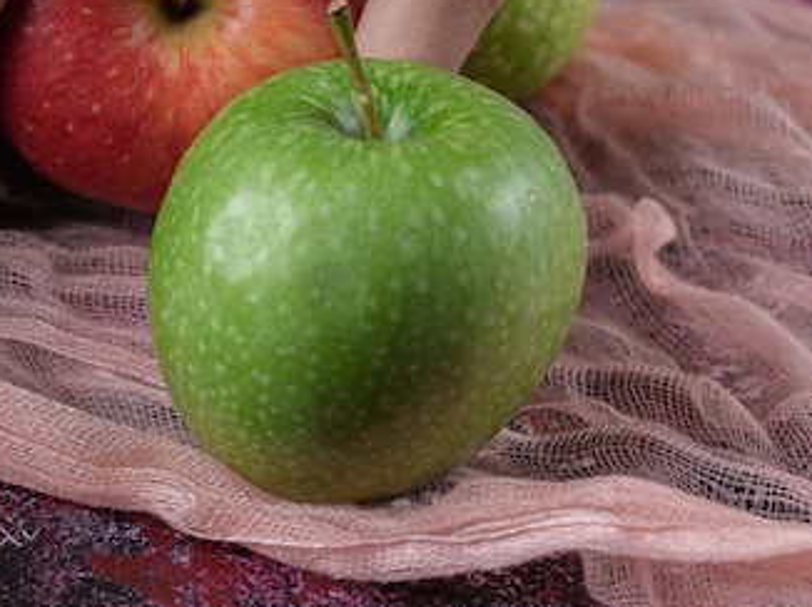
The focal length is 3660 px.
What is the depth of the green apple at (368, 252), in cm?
57.7
